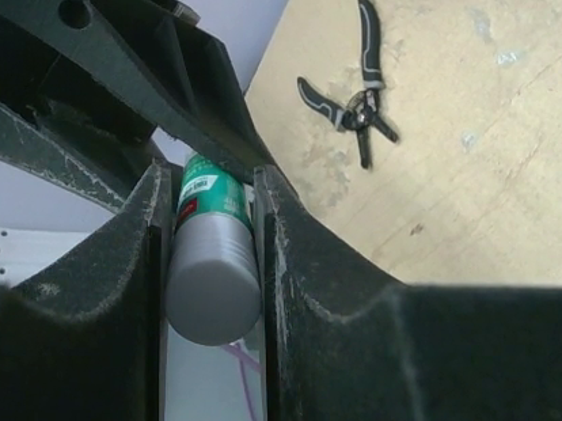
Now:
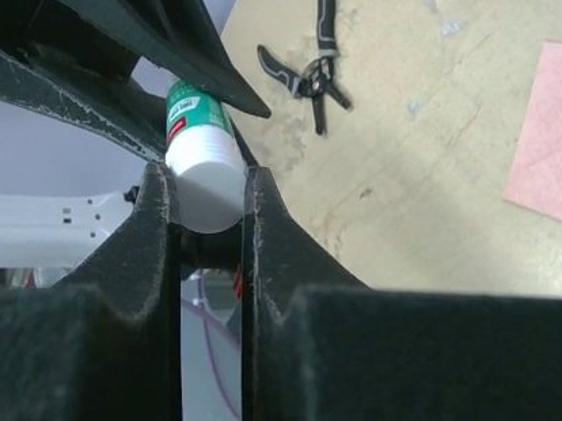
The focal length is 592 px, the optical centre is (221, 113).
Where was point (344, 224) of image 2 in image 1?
[393, 263]
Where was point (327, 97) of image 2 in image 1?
[373, 129]
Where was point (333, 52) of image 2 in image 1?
[378, 83]
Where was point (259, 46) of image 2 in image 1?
[299, 78]
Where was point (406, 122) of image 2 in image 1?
[460, 156]
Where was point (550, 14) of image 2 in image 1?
out of view
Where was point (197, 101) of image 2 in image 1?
moved
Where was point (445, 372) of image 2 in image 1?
on the gripper
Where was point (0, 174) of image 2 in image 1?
[32, 206]
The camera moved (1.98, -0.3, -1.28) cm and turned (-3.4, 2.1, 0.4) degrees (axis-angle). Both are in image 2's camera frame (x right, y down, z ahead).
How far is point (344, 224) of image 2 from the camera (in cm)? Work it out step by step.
Same point in image 1: (393, 263)
Lens distortion: small
Corrected for the turn = (393, 263) rotated by (3.4, -2.1, -0.4) degrees = (369, 224)
Parallax in x = 369 − 344 = 25 px
Pixels from centre = 369 − 221 = 148 px
Depth = (focal length × move right − pixels from centre × move ahead) / parallax = (592 × 1.98 − 148 × (-1.28)) / 25 = (1172.16 − (-189.44)) / 25 = 1361.6 / 25 = 54.5 cm
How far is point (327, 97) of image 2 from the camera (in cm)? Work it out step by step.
Same point in image 1: (373, 129)
Lens distortion: small
Corrected for the turn = (373, 129) rotated by (3.4, -2.1, -0.4) degrees = (350, 93)
Parallax in x = 350 − 327 = 23 px
Pixels from centre = 350 − 221 = 129 px
Depth = (focal length × move right − pixels from centre × move ahead) / parallax = (592 × 1.98 − 129 × (-1.28)) / 23 = (1172.16 − (-165.12)) / 23 = 1337.28 / 23 = 58.1 cm
